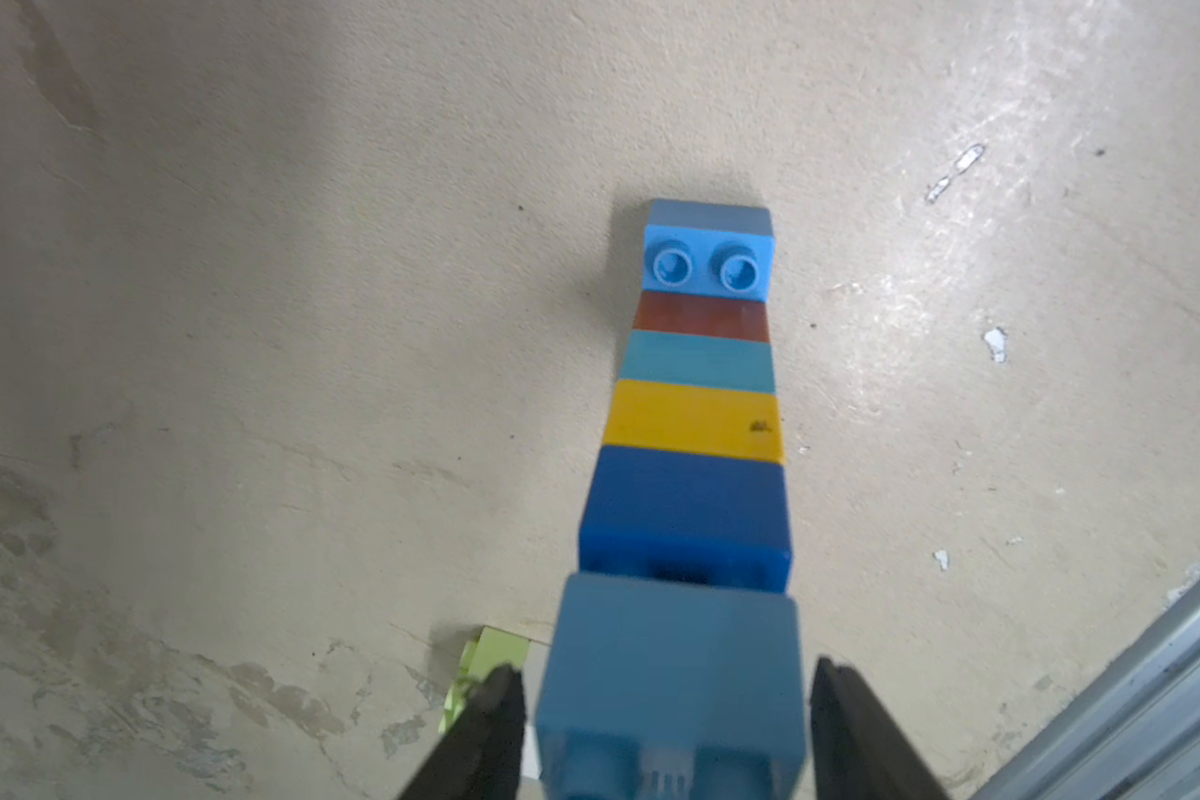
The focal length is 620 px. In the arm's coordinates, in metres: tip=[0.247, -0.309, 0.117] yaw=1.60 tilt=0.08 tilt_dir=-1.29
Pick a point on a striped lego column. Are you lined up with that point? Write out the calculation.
Striped lego column: at (690, 423)
Going straight down, the gripper lands at: (679, 698)
Gap right in the picture ≈ 0.000 m
Gap up in the picture ≈ 0.026 m
Picture right, in the arm's axes = (cos(yaw), sin(yaw)) = (cos(1.60), sin(1.60)) = (-0.029, 1.000)
Picture up, in the arm's axes = (-sin(yaw), cos(yaw)) = (-1.000, -0.029)
Move = gap right × picture right + gap up × picture up = 0.000 × (-0.029, 1.000) + 0.026 × (-1.000, -0.029) = (-0.026, -0.001) m
Goal = tip + move = (0.247, -0.309) + (-0.026, -0.001) = (0.221, -0.310) m
Distance to move = √((-0.026)² + (-0.001)²) = 0.026 m
Lined up (within 0.02 m)? 0.026 ≥ 0.02, so no
